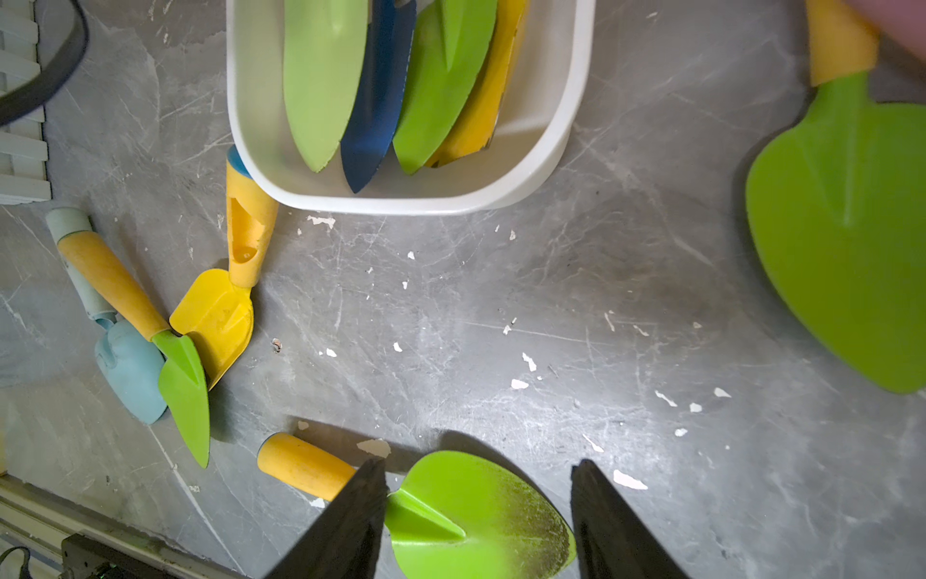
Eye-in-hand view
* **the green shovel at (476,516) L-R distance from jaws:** right 4 mm
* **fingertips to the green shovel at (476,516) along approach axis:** 45 mm
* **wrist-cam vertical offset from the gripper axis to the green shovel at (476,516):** down 95 mm
